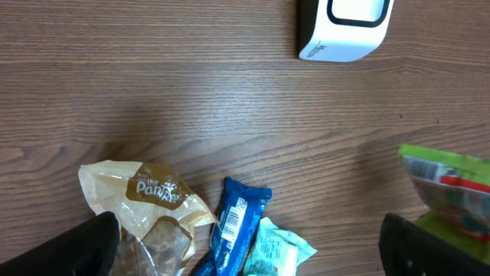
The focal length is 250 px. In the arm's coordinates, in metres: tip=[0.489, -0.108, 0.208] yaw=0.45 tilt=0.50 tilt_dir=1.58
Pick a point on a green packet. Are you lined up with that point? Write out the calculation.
Green packet: at (281, 250)
Where the gripper would land: (205, 164)
Error right in the picture: about 0.085 m
Error up in the picture: about -0.095 m
Picture right, in the arm's axes = (cos(yaw), sin(yaw)) = (cos(0.45), sin(0.45)) = (0.900, 0.435)
Picture up, in the arm's axes = (-sin(yaw), cos(yaw)) = (-0.435, 0.900)
Move = error right * picture right + error up * picture up = 0.085 * (0.900, 0.435) + (-0.095) * (-0.435, 0.900) = (0.118, -0.049) m
Target = tip + move = (0.489, -0.108) + (0.118, -0.049) = (0.607, -0.157) m
Distance to move = sqrt(0.118^2 + (-0.049)^2) = 0.128 m
Lined up (within 0.02 m)? 0.128 >= 0.02, so no
